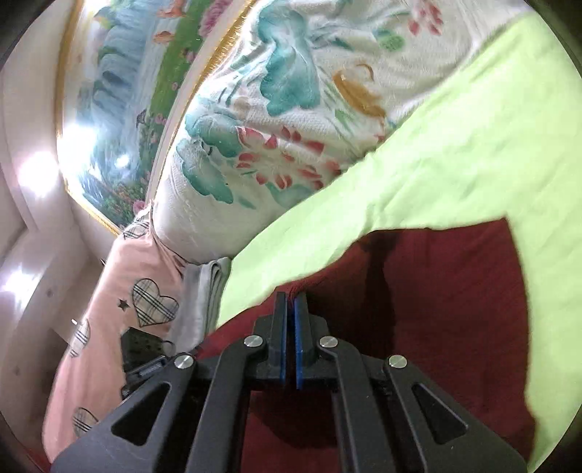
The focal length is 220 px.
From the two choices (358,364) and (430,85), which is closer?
(358,364)

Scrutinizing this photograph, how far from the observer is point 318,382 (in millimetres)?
66

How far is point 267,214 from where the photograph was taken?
579mm

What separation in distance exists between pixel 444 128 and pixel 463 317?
25.5 cm

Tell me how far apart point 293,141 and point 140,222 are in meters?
0.811

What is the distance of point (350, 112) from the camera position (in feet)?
1.164

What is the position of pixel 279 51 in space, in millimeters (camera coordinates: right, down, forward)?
(-19, -378, 331)

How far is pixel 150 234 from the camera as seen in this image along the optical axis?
0.817m

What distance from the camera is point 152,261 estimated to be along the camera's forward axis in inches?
30.55

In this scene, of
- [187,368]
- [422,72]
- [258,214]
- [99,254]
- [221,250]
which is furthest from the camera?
[99,254]

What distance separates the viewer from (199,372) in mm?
66

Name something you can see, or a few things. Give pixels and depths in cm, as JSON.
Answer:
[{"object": "pink heart-print pillow", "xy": [109, 309], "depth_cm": 56.4}, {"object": "green sheet", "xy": [455, 164], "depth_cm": 20.2}, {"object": "grey folded cloth", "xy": [207, 291], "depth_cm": 66.2}]

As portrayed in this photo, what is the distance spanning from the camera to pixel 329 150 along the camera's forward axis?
0.414 metres

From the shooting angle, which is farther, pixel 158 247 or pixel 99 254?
pixel 99 254

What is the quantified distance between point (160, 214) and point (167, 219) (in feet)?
0.156

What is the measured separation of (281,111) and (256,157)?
119mm

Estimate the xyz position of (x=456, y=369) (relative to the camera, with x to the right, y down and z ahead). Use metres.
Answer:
(0.118, 0.090, 0.105)

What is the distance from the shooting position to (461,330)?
0.121 meters
